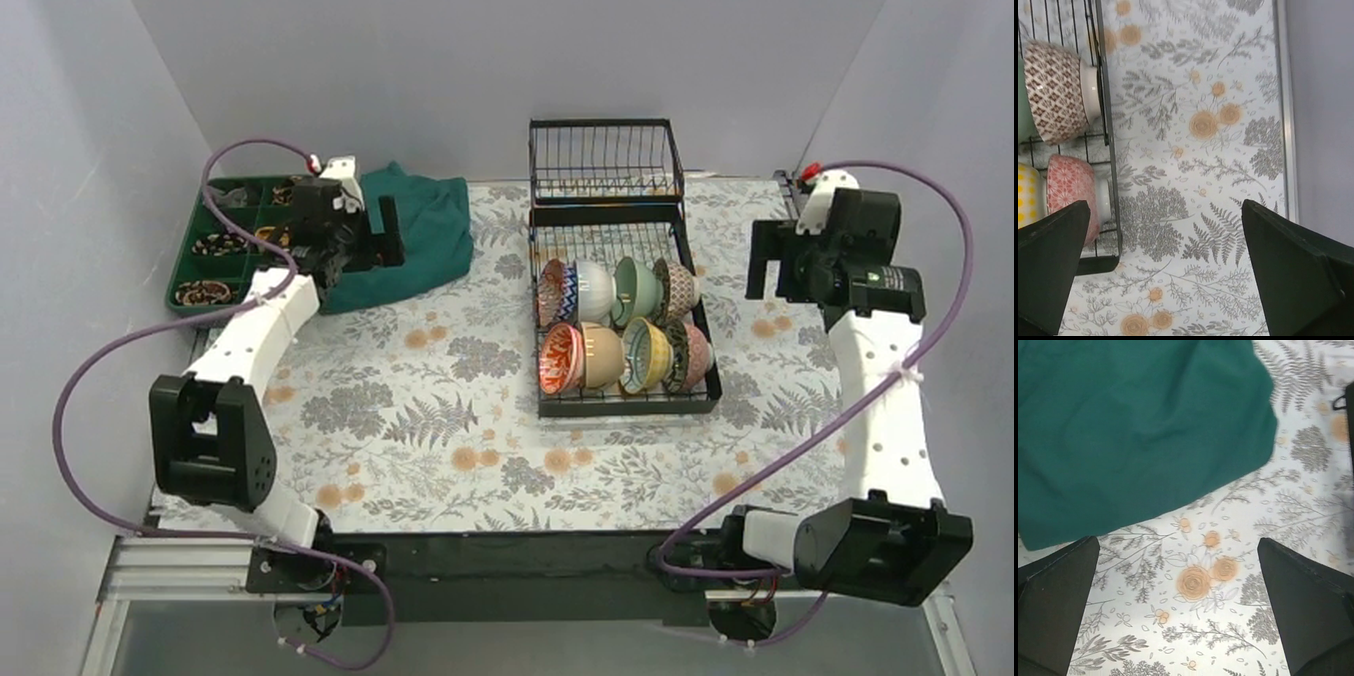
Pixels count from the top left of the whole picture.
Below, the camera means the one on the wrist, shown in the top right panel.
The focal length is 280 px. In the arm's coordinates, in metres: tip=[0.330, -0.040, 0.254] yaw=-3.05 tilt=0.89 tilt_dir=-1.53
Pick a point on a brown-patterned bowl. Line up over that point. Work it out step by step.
Brown-patterned bowl: at (1055, 91)
Where the gripper would land: (1157, 187)
Offset right in the picture ≈ -0.100 m
Offset up in the picture ≈ 0.098 m
Picture right, in the arm's axes = (cos(yaw), sin(yaw)) = (cos(-3.05), sin(-3.05)) = (-0.996, -0.091)
Picture up, in the arm's axes = (-sin(yaw), cos(yaw)) = (0.091, -0.996)
Move = offset right × picture right + offset up × picture up = -0.100 × (-0.996, -0.091) + 0.098 × (0.091, -0.996) = (0.109, -0.089) m
New position = tip + move = (0.330, -0.040) + (0.109, -0.089) = (0.439, -0.129) m
Length of the move = √(0.109² + (-0.089)²) = 0.141 m
Lined up already (within 0.02 m)? 0.141 ≥ 0.02, so no
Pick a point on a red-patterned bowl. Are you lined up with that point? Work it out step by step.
Red-patterned bowl: at (1073, 189)
Where the gripper would land: (1157, 187)
Offset right in the picture ≈ -0.085 m
Offset up in the picture ≈ 0.003 m
Picture right, in the arm's axes = (cos(yaw), sin(yaw)) = (cos(-3.05), sin(-3.05)) = (-0.996, -0.091)
Picture up, in the arm's axes = (-sin(yaw), cos(yaw)) = (0.091, -0.996)
Move = offset right × picture right + offset up × picture up = -0.085 × (-0.996, -0.091) + 0.003 × (0.091, -0.996) = (0.085, 0.005) m
New position = tip + move = (0.330, -0.040) + (0.085, 0.005) = (0.415, -0.035) m
Length of the move = √(0.085² + 0.005²) = 0.085 m
Lined up (within 0.02 m)? 0.085 ≥ 0.02, so no
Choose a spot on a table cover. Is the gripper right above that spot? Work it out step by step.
Table cover: at (1209, 126)
Where the gripper would land: (1157, 187)
Offset right in the picture ≈ 0.072 m
Offset up in the picture ≈ 0.087 m
Picture right, in the arm's axes = (cos(yaw), sin(yaw)) = (cos(-3.05), sin(-3.05)) = (-0.996, -0.091)
Picture up, in the arm's axes = (-sin(yaw), cos(yaw)) = (0.091, -0.996)
Move = offset right × picture right + offset up × picture up = 0.072 × (-0.996, -0.091) + 0.087 × (0.091, -0.996) = (-0.064, -0.093) m
New position = tip + move = (0.330, -0.040) + (-0.064, -0.093) = (0.266, -0.133) m
Length of the move = √((-0.064)² + (-0.093)²) = 0.113 m
Lined up (within 0.02 m)? 0.113 ≥ 0.02, so no
